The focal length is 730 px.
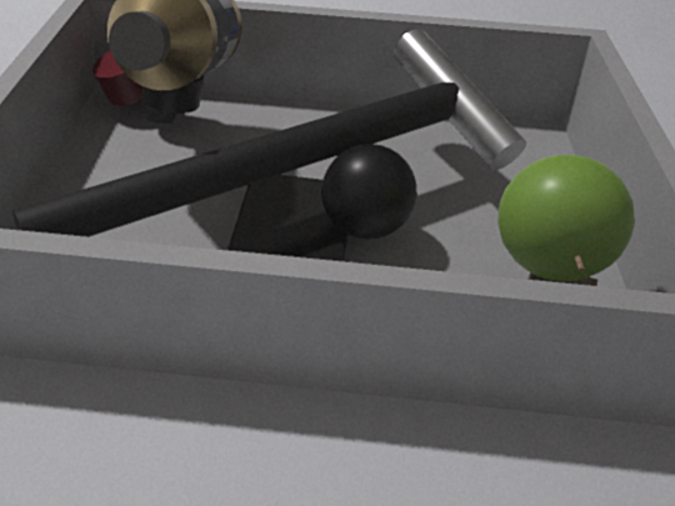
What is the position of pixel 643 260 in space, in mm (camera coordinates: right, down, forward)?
(171, 4, 425)

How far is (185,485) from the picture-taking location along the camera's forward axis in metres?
0.320

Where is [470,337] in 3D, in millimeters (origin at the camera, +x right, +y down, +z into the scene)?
(60, 39, 338)

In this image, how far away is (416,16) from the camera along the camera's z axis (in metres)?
0.546

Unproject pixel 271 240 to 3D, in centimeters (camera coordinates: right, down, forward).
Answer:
(-3.9, -0.7, 43.5)

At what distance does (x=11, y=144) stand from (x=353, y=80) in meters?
0.263

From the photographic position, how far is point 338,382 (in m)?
0.364

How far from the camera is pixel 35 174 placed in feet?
1.536

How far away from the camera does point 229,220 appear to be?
1.504ft

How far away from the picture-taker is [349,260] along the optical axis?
1.443ft

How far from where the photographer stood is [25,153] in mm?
449

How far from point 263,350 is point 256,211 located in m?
0.128

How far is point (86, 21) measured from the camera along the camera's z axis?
1.762ft

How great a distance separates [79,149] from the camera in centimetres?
50.4
